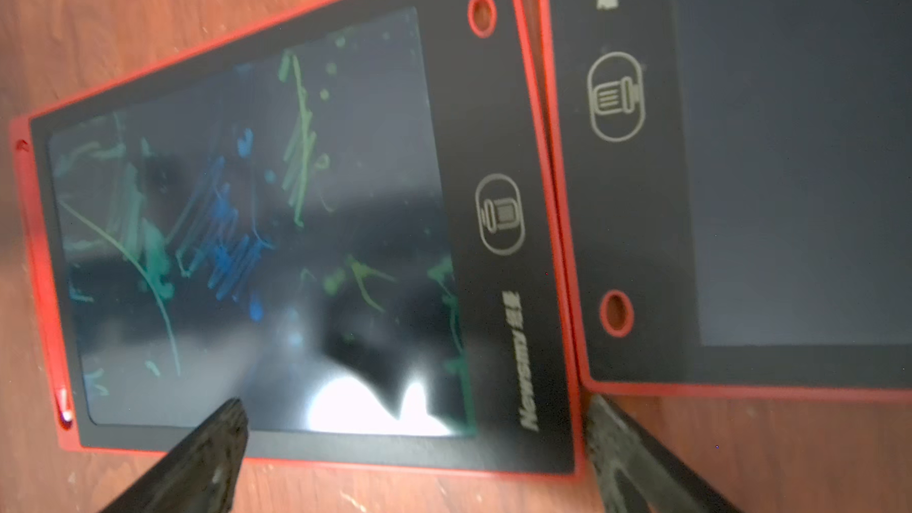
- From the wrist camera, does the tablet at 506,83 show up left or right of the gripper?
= right
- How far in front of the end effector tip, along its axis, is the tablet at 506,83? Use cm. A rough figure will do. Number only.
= 4
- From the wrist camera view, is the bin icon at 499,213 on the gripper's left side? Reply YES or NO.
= NO
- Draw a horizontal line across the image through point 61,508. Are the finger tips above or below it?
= above
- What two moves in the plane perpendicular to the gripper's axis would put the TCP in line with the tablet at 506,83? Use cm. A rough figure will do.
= right: 2, up: 8
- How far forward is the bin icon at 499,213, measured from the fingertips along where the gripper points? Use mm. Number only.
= 24
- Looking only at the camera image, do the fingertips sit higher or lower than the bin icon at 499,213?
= lower
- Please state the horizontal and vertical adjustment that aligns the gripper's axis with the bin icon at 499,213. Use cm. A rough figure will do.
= right: 2, up: 5
